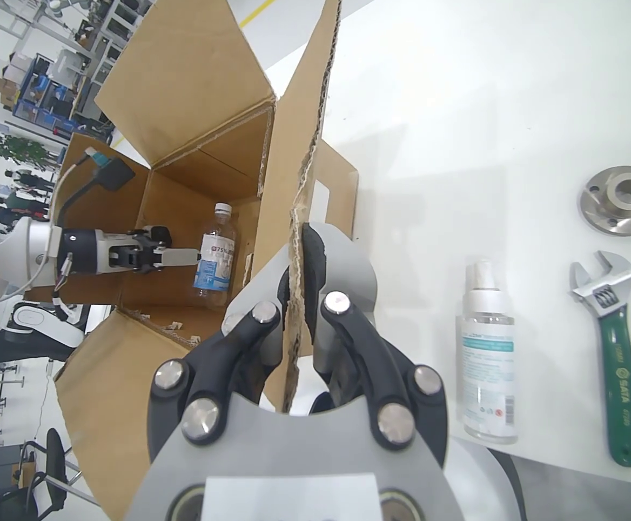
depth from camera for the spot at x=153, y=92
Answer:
about 28.1 centimeters
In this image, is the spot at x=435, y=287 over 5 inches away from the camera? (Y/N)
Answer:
Y
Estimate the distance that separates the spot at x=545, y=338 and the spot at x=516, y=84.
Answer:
about 24.8 centimeters
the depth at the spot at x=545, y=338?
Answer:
about 21.0 centimeters
